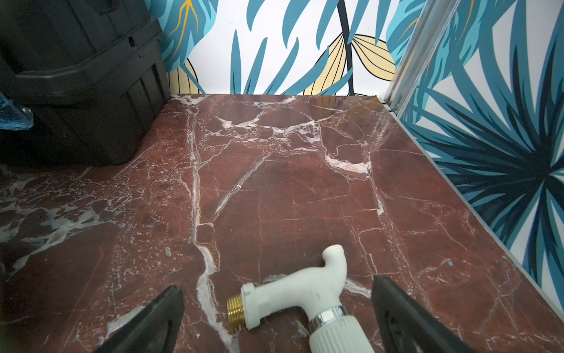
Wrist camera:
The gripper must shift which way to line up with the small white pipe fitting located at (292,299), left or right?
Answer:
right
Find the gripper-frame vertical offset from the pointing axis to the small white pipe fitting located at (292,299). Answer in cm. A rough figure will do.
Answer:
down by 6
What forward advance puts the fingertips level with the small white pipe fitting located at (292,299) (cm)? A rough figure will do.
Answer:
3
